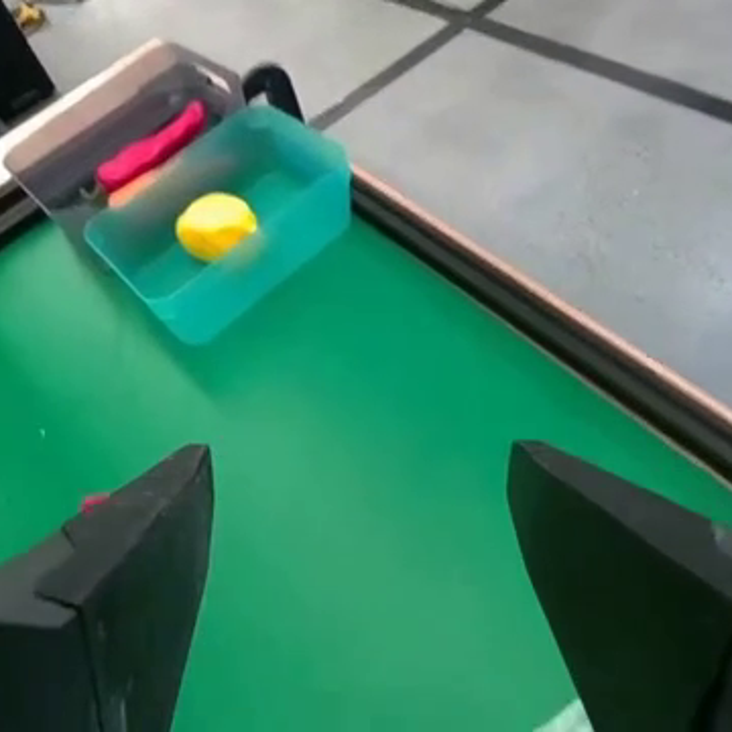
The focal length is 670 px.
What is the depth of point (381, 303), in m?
0.489
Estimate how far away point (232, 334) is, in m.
0.511
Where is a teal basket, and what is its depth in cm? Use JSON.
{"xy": [263, 159], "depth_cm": 59.2}
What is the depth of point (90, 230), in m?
0.528
